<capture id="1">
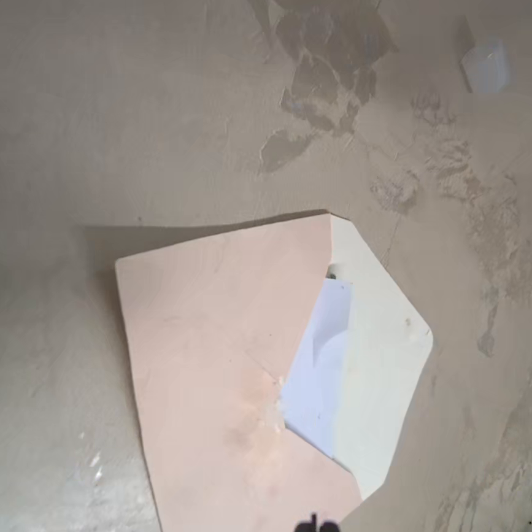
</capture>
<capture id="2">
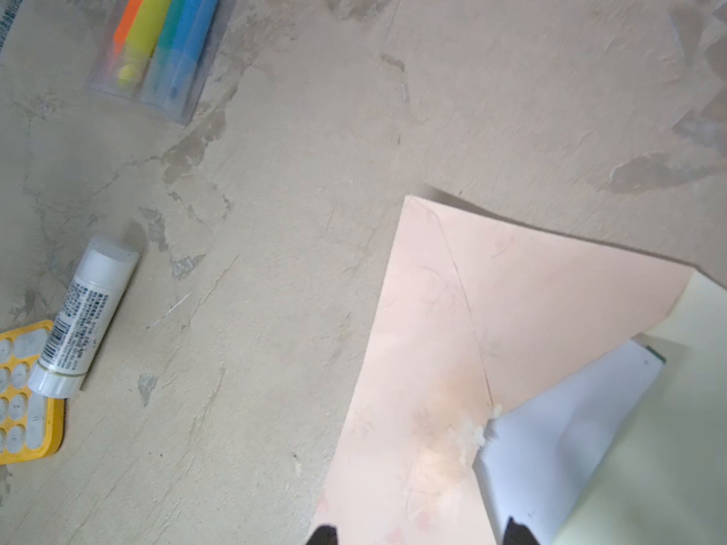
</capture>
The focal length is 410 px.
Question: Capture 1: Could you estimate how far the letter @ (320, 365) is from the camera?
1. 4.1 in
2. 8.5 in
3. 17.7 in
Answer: 2

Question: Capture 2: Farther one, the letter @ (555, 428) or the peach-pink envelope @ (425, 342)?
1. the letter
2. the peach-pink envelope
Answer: 2

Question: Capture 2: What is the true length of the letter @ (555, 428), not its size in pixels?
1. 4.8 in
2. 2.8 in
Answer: 2

